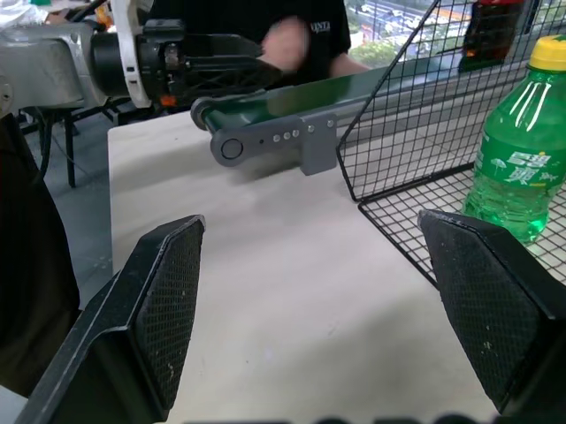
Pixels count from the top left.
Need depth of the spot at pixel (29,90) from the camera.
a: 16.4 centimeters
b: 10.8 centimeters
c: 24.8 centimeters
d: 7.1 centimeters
c: 24.8 centimeters
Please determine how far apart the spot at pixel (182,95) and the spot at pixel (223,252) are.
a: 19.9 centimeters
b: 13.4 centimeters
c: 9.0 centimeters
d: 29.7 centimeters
b: 13.4 centimeters
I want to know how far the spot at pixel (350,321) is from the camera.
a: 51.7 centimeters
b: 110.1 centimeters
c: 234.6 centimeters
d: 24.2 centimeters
d: 24.2 centimeters
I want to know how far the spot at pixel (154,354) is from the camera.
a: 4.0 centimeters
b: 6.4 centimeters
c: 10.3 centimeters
b: 6.4 centimeters
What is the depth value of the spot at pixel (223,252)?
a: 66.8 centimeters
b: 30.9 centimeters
b: 30.9 centimeters
